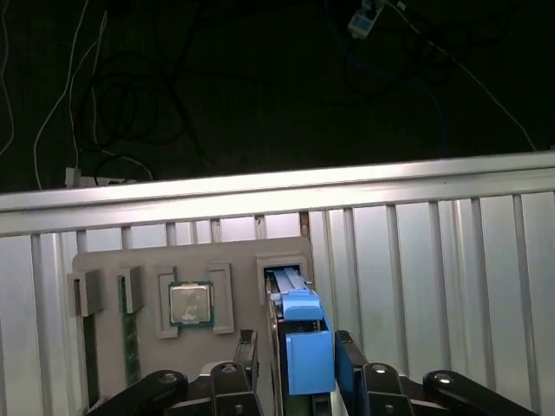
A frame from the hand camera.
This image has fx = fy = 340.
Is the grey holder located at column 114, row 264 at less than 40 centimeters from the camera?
Yep
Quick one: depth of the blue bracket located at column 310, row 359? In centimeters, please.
14.7 centimeters
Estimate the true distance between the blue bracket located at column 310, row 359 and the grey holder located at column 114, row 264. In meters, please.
0.213 meters
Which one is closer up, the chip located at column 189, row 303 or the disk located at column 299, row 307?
The disk
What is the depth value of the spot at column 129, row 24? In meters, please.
1.130 meters
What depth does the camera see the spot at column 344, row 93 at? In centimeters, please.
114.6 centimeters
